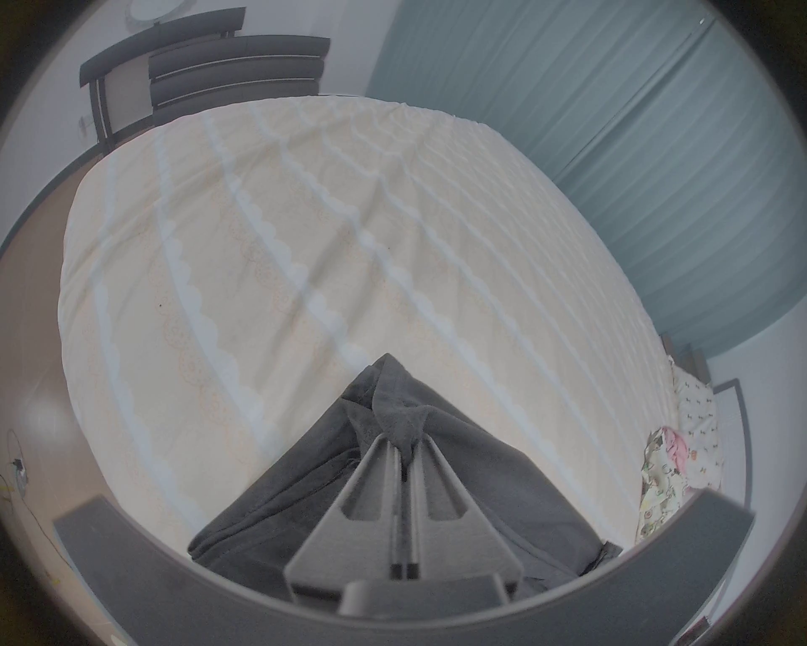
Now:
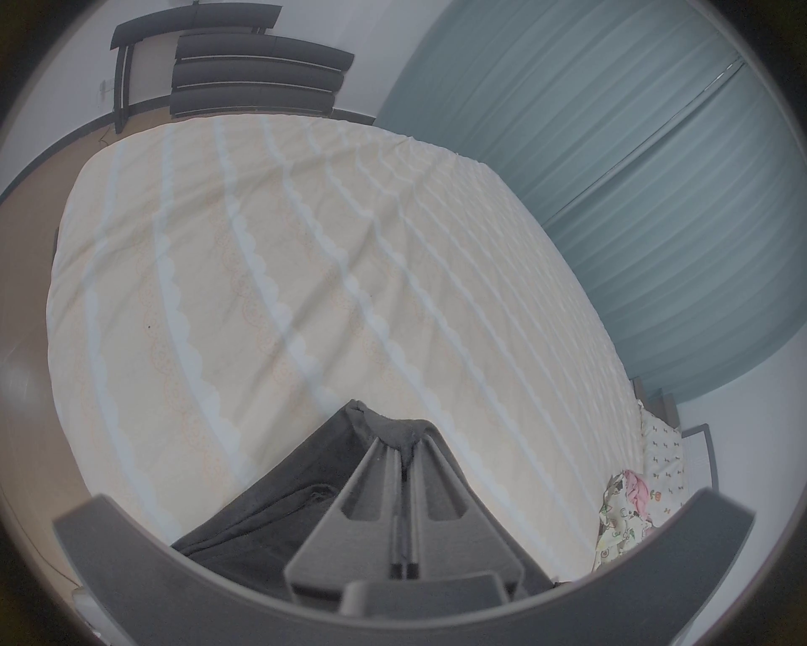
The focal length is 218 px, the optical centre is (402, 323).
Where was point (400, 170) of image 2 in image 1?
[399, 133]
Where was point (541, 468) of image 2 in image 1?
[585, 421]
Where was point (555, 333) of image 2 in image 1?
[581, 283]
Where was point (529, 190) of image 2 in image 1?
[534, 146]
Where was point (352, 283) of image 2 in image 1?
[367, 237]
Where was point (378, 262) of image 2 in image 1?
[391, 216]
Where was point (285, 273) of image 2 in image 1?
[296, 235]
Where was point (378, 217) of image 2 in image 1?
[384, 176]
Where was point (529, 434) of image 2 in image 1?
[570, 385]
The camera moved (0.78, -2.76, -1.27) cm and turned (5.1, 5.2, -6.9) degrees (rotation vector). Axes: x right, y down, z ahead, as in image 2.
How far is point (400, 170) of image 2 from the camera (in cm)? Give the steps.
Match in image 1: (399, 133)
Lens distortion: too large to triangulate
Estimated depth: about 38.1 cm
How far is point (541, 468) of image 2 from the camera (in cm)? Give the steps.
Match in image 1: (585, 421)
Lens distortion: too large to triangulate
Estimated depth: about 24.4 cm
